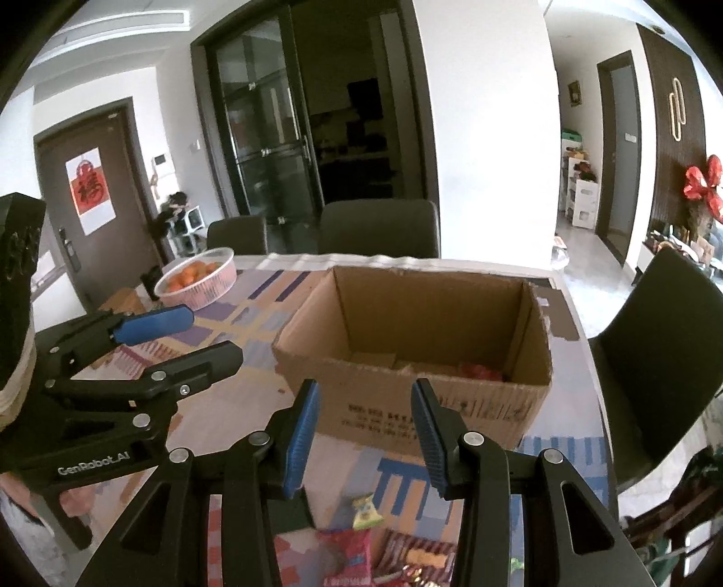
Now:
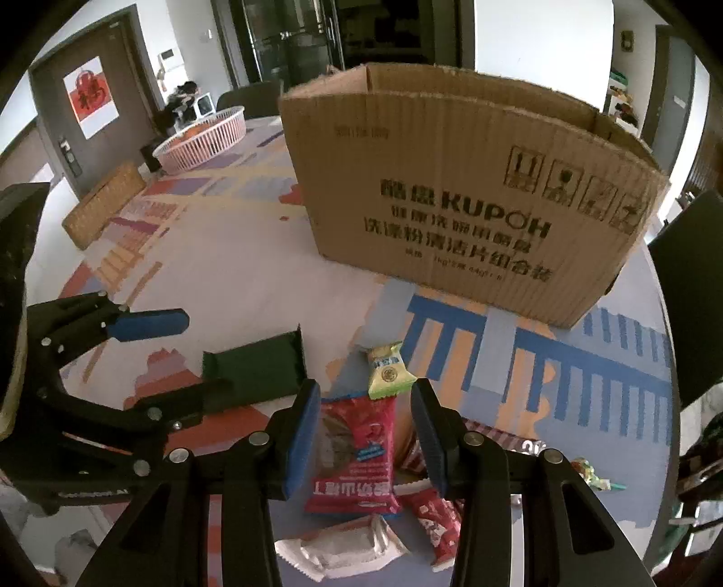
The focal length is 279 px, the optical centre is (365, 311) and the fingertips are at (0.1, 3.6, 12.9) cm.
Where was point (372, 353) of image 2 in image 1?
[353, 502]
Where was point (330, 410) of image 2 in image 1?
[330, 538]
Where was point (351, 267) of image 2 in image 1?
[336, 438]
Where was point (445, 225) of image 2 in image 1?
[393, 426]
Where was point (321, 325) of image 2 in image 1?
[318, 482]
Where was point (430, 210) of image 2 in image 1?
[382, 419]
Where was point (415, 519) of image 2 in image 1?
out of view
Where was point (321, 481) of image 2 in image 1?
[328, 578]
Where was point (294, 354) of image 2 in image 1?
[303, 504]
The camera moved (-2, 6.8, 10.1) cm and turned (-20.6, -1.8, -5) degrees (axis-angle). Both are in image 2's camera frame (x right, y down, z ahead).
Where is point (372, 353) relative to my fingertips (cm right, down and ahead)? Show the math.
In image 1: (353, 502)
Lens distortion: too large to triangulate
Depth by eye ~ 17.6 cm
Right of the camera = (x - centre x) * depth / focal length = (372 - 365) * 17.6 / 279 = 0.4 cm
Down from the camera = (y - centre y) * depth / focal length = (353 - 311) * 17.6 / 279 = 2.6 cm
Offset = (right, down, depth) - fingertips = (0.4, 2.6, 17.6) - (0.1, 3.6, 12.9) = (0.3, -1.0, 4.7) cm
Would the fingertips close on that exact spot? no
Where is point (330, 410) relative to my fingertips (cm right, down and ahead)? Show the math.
In image 1: (330, 538)
Lens distortion: too large to triangulate
Depth by eye ~ 16.3 cm
Right of the camera ~ -2.1 cm
Down from the camera ~ 6.1 cm
Offset = (right, down, depth) - fingertips = (-2.1, 6.1, 16.3) - (0.1, 3.6, 12.9) = (-2.2, 2.5, 3.4) cm
Would the fingertips close on that exact spot? no
